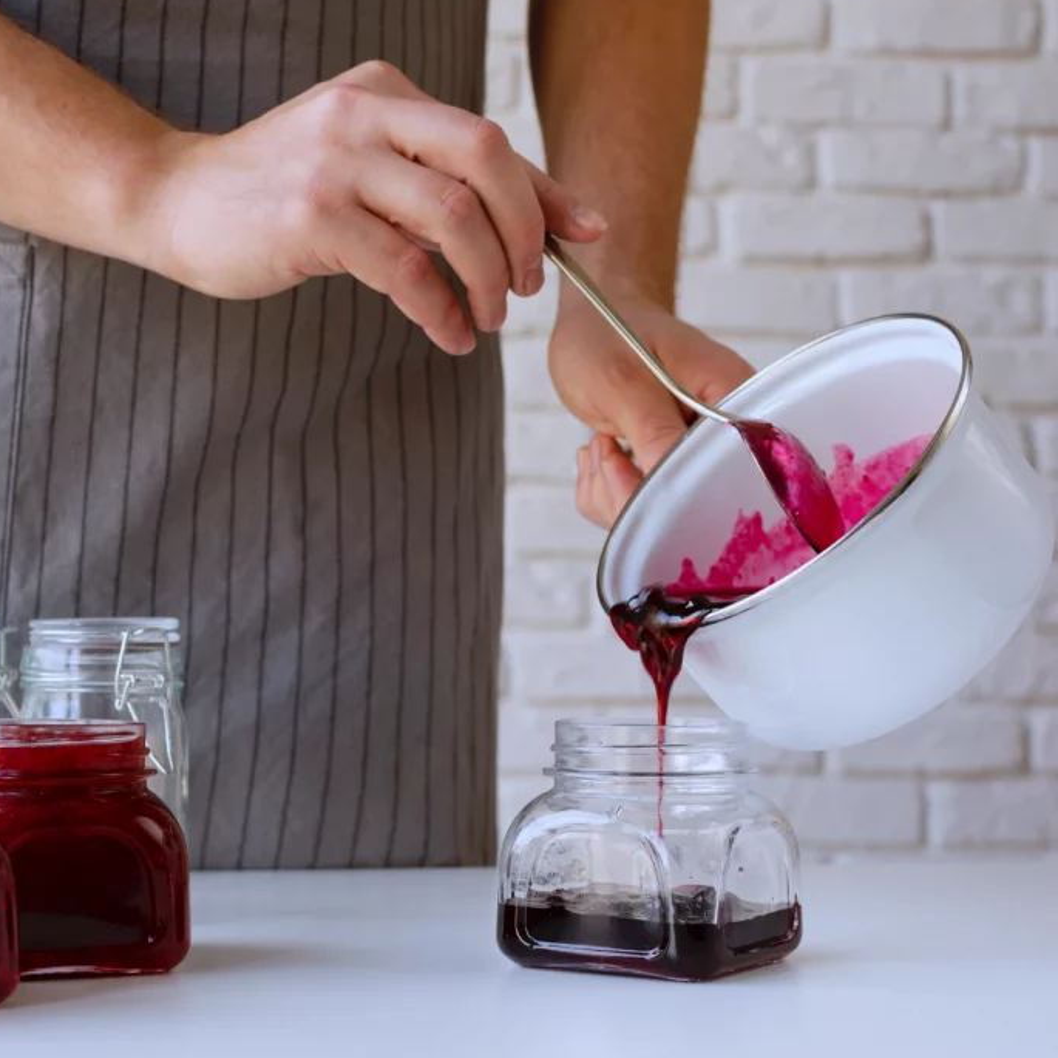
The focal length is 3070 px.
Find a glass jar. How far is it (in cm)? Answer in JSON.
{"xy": [649, 859], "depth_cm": 101.7}
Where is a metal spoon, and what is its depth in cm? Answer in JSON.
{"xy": [756, 434], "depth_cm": 112.3}
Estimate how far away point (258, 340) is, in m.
1.384
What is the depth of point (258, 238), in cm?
116.0
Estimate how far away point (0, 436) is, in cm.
137.0
